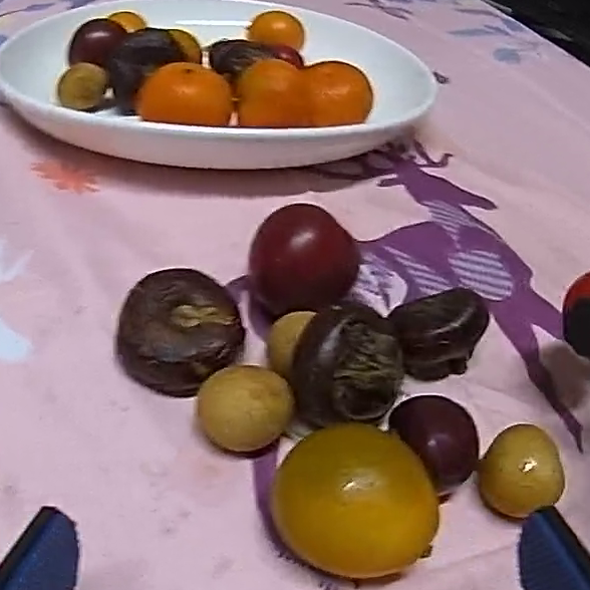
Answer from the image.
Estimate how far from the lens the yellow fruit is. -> approximately 138 mm
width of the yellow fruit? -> approximately 41 mm
